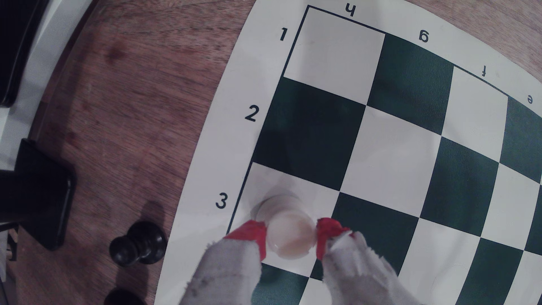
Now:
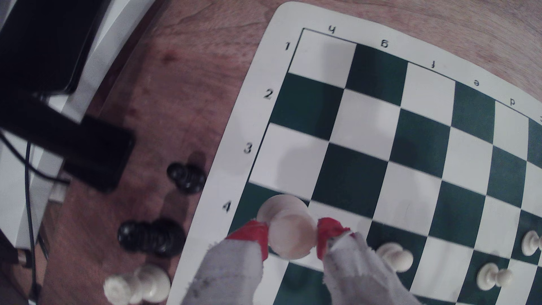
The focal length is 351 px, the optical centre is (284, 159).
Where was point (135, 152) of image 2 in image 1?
[78, 194]
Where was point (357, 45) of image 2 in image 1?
[387, 36]
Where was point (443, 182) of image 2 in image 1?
[482, 238]
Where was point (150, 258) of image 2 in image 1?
out of view
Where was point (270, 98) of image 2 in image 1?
[254, 121]
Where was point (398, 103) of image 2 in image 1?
[439, 129]
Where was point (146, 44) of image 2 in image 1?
[88, 35]
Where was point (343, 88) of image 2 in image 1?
[364, 104]
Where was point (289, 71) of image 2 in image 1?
[284, 75]
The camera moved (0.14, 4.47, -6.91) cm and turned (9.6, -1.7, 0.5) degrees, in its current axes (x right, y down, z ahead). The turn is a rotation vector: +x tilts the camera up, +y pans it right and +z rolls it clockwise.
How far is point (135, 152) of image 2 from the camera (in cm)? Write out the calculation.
Match in image 1: (78, 194)
Lens distortion: too large to triangulate
Depth ≈ 20.5 cm
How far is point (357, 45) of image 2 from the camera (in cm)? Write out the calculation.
Match in image 1: (387, 36)
Lens distortion: too large to triangulate
Depth ≈ 21.8 cm
